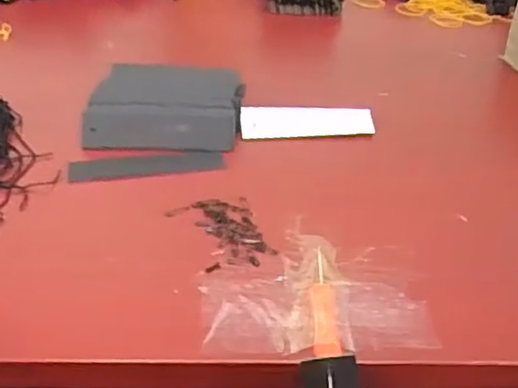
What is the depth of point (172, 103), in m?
0.582
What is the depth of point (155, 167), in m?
0.541
